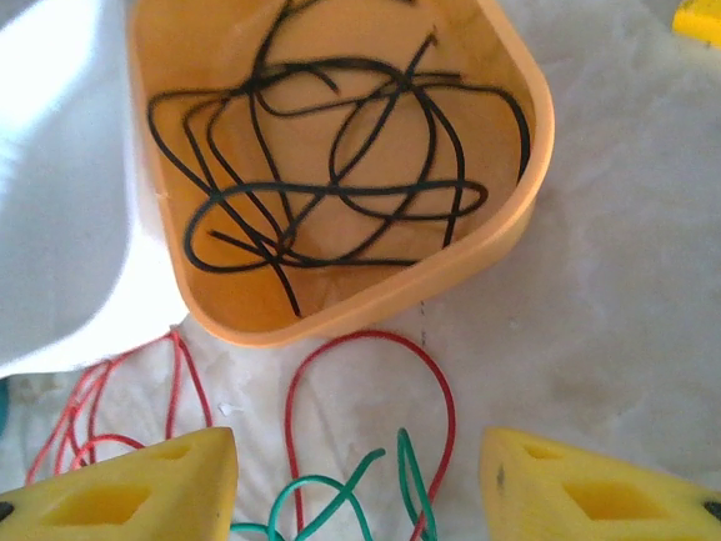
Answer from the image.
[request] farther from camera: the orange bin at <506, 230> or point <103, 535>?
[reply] The orange bin at <506, 230>.
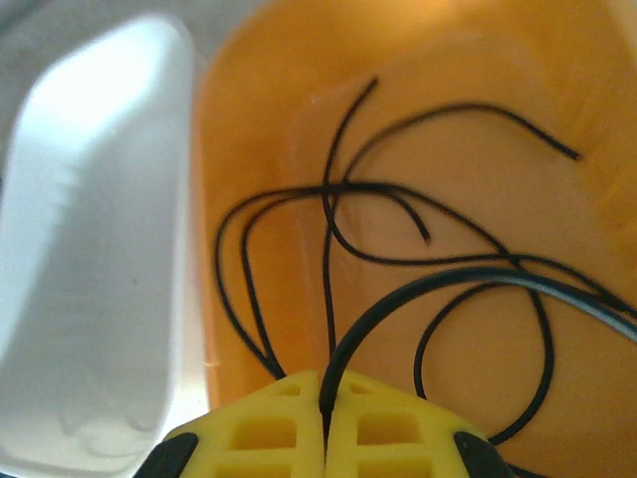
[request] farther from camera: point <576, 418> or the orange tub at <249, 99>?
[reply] The orange tub at <249, 99>.
